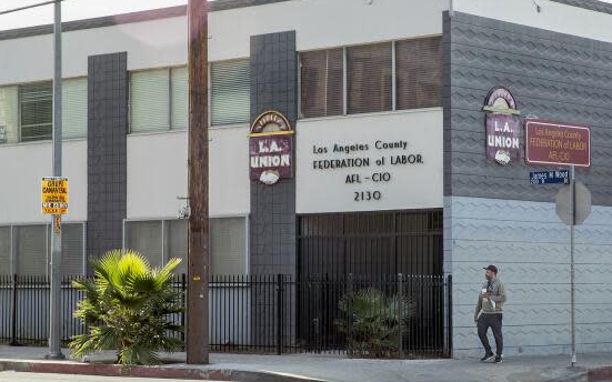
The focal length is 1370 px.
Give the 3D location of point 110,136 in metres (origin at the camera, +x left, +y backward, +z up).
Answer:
(4.21, -29.64, 1.18)

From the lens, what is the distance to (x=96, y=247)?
98.0 ft

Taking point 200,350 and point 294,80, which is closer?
point 200,350

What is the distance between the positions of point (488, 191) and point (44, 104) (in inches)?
439

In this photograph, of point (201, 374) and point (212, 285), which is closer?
point (201, 374)

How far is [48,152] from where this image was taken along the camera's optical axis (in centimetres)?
3086

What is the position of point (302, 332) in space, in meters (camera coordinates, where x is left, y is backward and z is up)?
(0.06, -26.11, -2.69)

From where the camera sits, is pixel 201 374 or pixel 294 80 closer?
pixel 201 374

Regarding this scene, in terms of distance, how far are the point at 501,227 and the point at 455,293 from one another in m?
1.75

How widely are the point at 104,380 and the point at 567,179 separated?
26.4ft

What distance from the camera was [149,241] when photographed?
2909 centimetres

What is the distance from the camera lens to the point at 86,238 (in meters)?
30.1

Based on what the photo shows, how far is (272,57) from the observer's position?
27017 millimetres

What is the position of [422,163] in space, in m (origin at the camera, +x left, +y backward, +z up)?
(-2.12, -24.87, 0.49)

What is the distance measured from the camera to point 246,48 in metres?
27.5

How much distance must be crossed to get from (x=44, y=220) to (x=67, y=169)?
1.29 meters

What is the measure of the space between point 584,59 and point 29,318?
525 inches

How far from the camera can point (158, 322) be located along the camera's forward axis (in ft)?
75.9

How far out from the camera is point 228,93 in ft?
91.7

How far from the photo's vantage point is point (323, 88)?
2638 centimetres

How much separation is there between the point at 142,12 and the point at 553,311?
10719 mm
